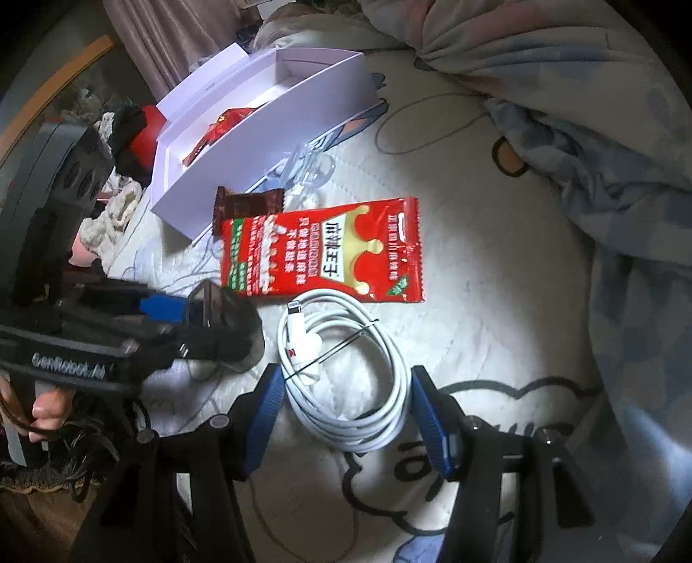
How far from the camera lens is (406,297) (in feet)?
0.455

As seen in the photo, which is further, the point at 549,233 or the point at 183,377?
the point at 183,377

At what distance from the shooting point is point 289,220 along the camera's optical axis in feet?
0.518

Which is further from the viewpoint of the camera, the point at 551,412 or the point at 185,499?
the point at 185,499

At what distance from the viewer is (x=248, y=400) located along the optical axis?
8.9 cm

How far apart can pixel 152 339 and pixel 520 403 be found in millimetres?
175

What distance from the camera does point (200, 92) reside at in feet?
1.004

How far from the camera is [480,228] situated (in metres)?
0.140

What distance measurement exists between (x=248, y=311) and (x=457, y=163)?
0.555 feet

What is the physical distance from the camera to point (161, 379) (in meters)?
0.178

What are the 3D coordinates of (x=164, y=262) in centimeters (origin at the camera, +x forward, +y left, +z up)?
(22.6, 18.3, 4.0)

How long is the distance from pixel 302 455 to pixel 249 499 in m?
0.054

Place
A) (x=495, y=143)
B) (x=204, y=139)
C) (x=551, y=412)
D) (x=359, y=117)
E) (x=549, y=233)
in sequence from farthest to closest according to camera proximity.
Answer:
(x=204, y=139), (x=359, y=117), (x=495, y=143), (x=549, y=233), (x=551, y=412)

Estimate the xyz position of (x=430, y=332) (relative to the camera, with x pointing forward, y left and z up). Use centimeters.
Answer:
(13.2, -4.5, -1.5)

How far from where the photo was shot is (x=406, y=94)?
0.200 m

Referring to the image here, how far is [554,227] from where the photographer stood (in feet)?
0.416

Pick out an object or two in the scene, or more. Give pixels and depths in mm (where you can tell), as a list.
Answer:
- brown wrapper [248, 203]: 176 mm
- red snack packet [320, 251]: 150 mm
- quilted white mattress cover [497, 303]: 126 mm
- white box [268, 126]: 173 mm
- coiled white cable [355, 381]
- rumpled blue duvet [606, 151]

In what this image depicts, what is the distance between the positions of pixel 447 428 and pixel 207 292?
137 millimetres
